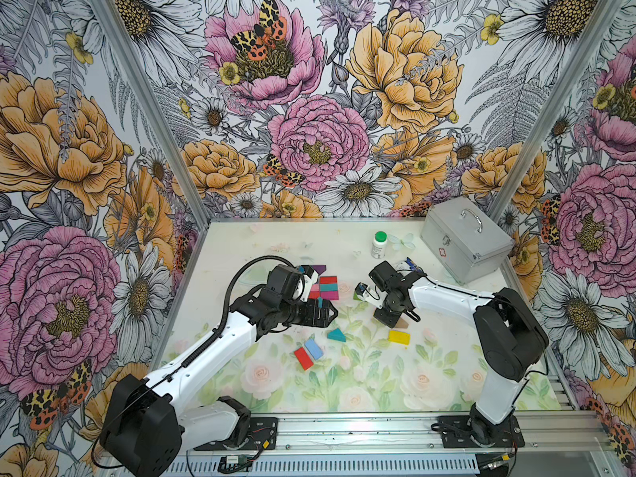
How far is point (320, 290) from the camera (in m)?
1.01
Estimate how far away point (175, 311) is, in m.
1.03
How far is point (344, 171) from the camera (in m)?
1.10
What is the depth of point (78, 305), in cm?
66.0
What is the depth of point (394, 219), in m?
1.29
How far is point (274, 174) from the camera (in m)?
1.11
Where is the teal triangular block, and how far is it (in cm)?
(336, 334), 91.1 cm
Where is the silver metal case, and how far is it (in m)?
(452, 230), 0.995 m
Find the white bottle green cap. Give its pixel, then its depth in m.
(377, 249), 1.078 m
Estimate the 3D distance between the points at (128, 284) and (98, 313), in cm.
11.8
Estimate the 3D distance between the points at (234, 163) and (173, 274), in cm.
44.1
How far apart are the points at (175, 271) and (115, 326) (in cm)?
32.6
